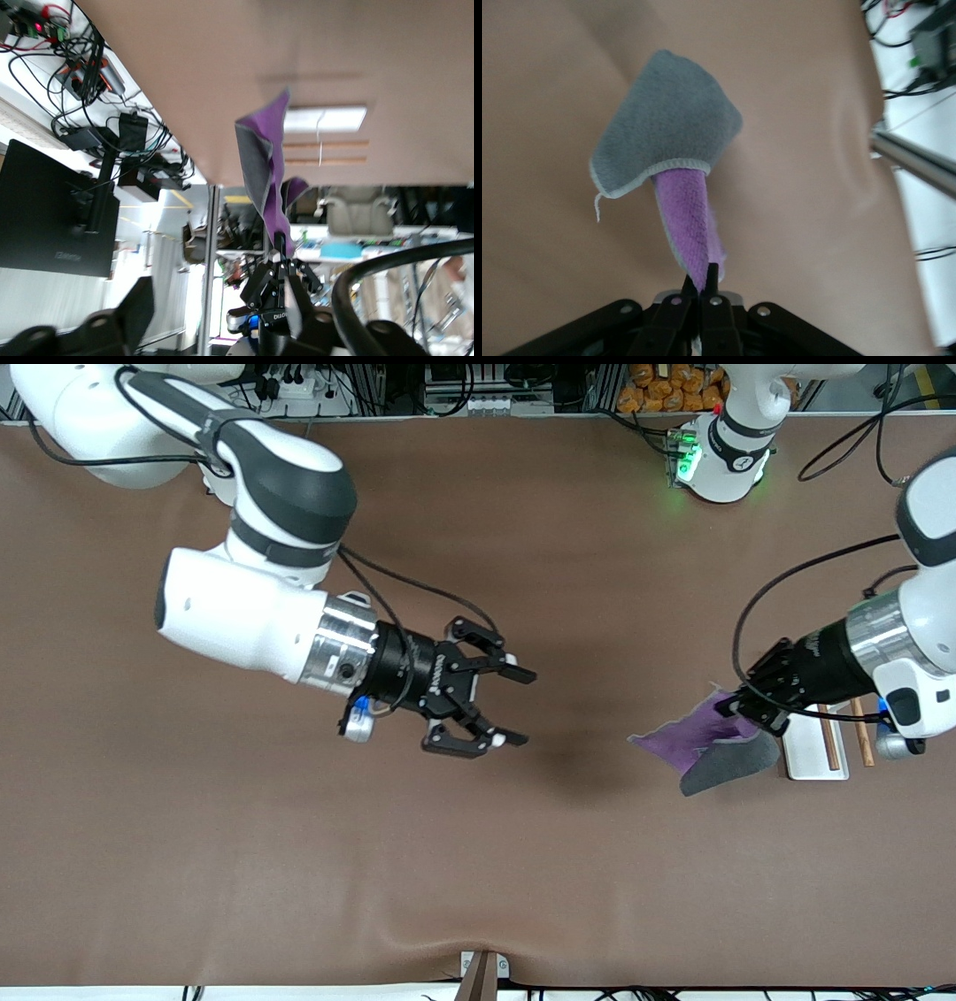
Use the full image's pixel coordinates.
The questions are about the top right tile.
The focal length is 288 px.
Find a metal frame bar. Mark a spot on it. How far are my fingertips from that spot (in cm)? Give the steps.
Where the fingertips would meet: at (703, 289), depth ≈ 16.4 cm
Metal frame bar: at (915, 161), depth ≈ 49.8 cm
Ahead = object depth - fingertip depth = 49.8 - 16.4 = 33.4 cm
Right of the fingertips ≈ 35.0 cm
Down from the fingertips ≈ -9.7 cm
Straight-line distance = sqrt(ahead^2 + right^2 + down^2) = sqrt(33.4^2 + 35.0^2 + (-9.7)^2) = 49.3 cm
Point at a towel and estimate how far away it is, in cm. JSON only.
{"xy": [668, 126], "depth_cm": 14.5}
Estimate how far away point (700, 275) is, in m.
0.141
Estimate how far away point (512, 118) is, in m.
0.440
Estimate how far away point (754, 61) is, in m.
0.481
